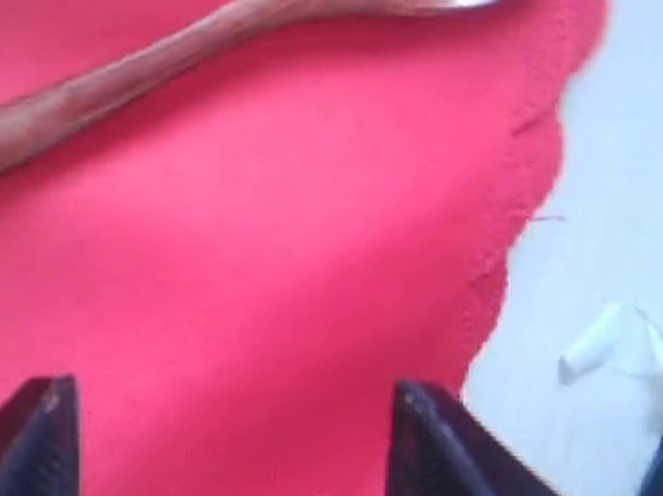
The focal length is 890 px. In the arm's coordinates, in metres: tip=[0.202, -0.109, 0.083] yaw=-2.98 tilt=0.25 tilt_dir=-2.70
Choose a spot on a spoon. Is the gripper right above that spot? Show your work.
Spoon: at (204, 29)
Going straight down, the gripper lands at: (146, 232)
Error right in the image ≈ 0.014 m
Error up in the image ≈ 0.045 m
Image right, in the arm's axes = (cos(yaw), sin(yaw)) = (cos(-2.98), sin(-2.98)) = (-0.987, -0.161)
Image up, in the arm's axes = (-sin(yaw), cos(yaw)) = (0.161, -0.987)
Move = error right × image right + error up × image up = 0.014 × (-0.987, -0.161) + 0.045 × (0.161, -0.987) = (-0.007, -0.047) m
Goal = tip + move = (0.202, -0.109) + (-0.007, -0.047) = (0.195, -0.156) m
Distance to move = √((-0.007)² + (-0.047)²) = 0.048 m
Lined up (within 0.02 m)? 0.048 ≥ 0.02, so no
